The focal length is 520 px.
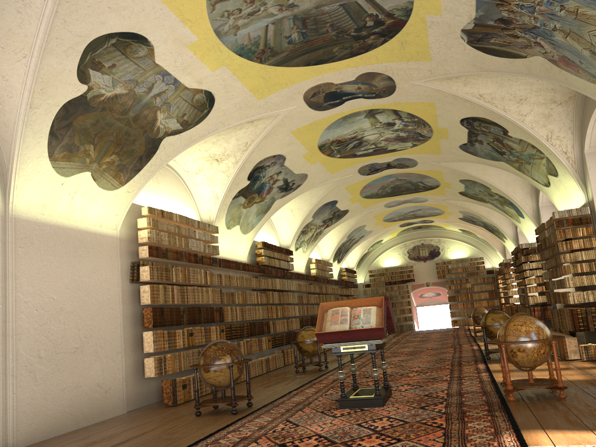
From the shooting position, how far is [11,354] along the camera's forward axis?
890 cm

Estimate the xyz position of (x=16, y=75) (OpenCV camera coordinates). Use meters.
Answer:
(-4.65, -2.61, 8.53)

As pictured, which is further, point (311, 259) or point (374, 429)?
point (311, 259)

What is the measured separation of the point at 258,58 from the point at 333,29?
68.1 inches

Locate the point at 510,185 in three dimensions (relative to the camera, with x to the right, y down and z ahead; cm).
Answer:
(862, -194, 2090)

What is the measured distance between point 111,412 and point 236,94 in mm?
7704

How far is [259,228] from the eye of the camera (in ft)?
65.6

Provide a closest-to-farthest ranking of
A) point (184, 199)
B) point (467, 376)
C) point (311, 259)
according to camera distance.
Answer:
point (467, 376) → point (184, 199) → point (311, 259)

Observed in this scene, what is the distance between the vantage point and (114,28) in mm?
8772

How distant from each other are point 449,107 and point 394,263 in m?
26.5

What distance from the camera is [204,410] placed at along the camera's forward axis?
10.9 meters

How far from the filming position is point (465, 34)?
1026 centimetres

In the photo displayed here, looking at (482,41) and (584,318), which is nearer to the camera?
(482,41)

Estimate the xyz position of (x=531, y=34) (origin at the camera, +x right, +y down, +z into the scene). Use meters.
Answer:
(4.23, -3.61, 9.36)

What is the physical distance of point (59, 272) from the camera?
404 inches

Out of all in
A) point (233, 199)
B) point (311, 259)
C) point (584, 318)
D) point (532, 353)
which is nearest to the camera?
point (532, 353)

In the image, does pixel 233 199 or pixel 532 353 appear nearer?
pixel 532 353

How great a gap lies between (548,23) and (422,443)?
7.15 metres

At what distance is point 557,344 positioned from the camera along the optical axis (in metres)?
13.7

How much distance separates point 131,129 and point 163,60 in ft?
6.03

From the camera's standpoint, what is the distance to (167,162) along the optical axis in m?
12.9

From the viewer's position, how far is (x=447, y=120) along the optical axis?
15405 millimetres

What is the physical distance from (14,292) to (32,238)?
1.11 meters
